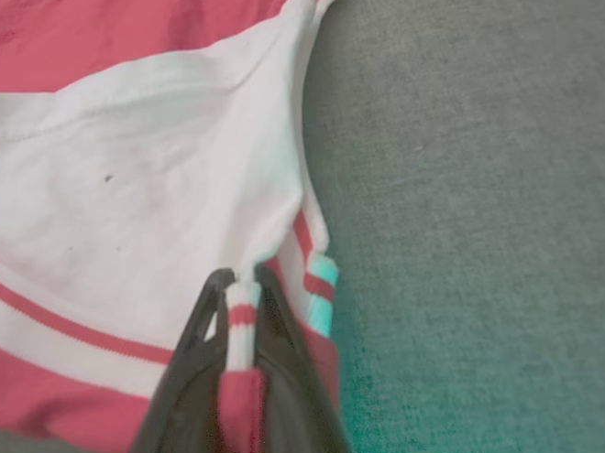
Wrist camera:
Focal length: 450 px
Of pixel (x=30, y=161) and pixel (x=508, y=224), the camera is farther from pixel (x=30, y=161).
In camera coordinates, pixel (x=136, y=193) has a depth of 13.8 cm.
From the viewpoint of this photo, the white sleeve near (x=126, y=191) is 13.8 cm away.
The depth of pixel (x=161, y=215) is 13.3 cm.
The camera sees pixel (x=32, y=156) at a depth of 15.0 cm.
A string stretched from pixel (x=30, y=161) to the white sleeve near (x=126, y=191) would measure 4.3 cm.
